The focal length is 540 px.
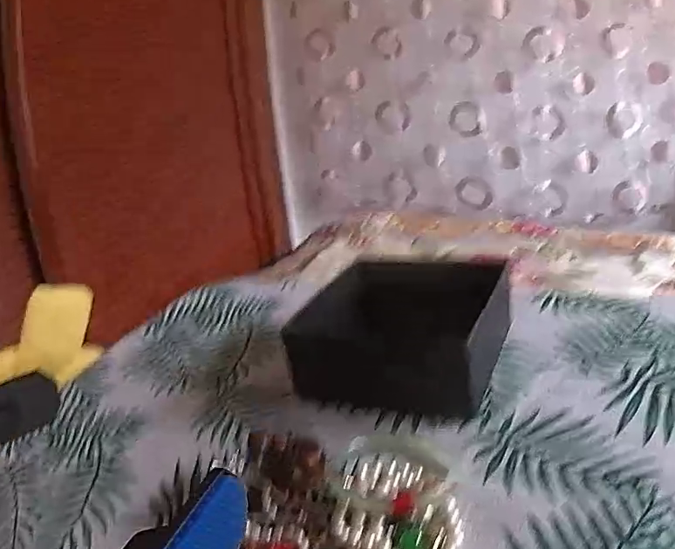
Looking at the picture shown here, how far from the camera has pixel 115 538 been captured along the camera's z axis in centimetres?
27.3

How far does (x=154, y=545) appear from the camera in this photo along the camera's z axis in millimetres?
82

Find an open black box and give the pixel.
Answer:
(401, 339)

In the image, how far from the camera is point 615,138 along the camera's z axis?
6.177ft

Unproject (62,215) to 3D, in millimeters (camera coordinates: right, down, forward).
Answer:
(-556, -126, 969)

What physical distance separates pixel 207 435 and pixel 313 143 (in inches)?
88.56

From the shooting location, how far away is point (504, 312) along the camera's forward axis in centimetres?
38.1

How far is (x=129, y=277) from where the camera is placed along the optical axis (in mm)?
1146

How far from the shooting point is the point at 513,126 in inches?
80.98

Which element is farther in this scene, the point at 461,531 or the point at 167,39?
the point at 167,39

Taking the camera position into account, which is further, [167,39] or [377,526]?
[167,39]

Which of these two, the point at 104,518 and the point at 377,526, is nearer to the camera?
the point at 377,526

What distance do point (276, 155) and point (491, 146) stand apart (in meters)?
1.003

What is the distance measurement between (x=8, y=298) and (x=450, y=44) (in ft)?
6.092

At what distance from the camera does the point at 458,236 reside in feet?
4.958

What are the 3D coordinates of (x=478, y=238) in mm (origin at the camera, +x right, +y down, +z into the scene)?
(394, -104, 1480)

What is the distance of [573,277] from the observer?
3.839 ft

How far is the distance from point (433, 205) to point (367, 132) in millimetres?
448
